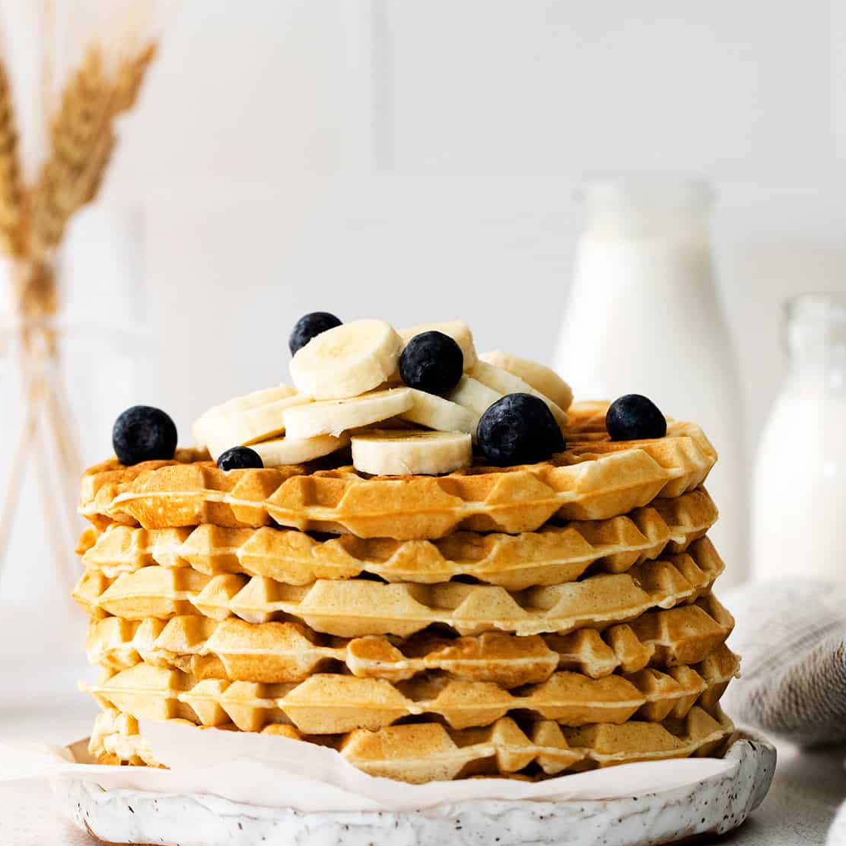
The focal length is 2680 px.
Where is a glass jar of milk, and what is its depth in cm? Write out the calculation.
Pixel: (661, 328)
Edge pixels: (610, 182), (743, 579)
Size in the image = √((743 - 610)² + (579 - 182)²) = 419 px
Actual size ≈ 14.3 cm
Depth = focal length · actual size / size in the image = 2680 · 14.3 / 419 = 91.5 cm
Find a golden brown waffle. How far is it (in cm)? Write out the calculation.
Pixel: (407, 596)
Edge pixels: (83, 602), (711, 582)
Size in the image = √((711 - 83)² + (602 - 582)²) = 628 px
Actual size ≈ 14.5 cm
Depth = focal length · actual size / size in the image = 2680 · 14.5 / 628 = 61.9 cm
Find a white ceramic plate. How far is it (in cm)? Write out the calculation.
Pixel: (429, 828)
Edge pixels: (93, 835), (759, 803)
Size in the image = √((759 - 93)² + (835 - 803)²) = 667 px
Actual size ≈ 15.3 cm
Depth = focal length · actual size / size in the image = 2680 · 15.3 / 667 = 61.5 cm
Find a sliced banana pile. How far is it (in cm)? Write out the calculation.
Pixel: (391, 403)
Edge pixels: (194, 425), (568, 397)
Size in the image = √((568 - 194)² + (425 - 397)²) = 375 px
Actual size ≈ 9.0 cm
Depth = focal length · actual size / size in the image = 2680 · 9.0 / 375 = 64.3 cm
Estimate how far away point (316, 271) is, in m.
1.033
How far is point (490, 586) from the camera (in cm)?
61.7
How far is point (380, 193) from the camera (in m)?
1.029
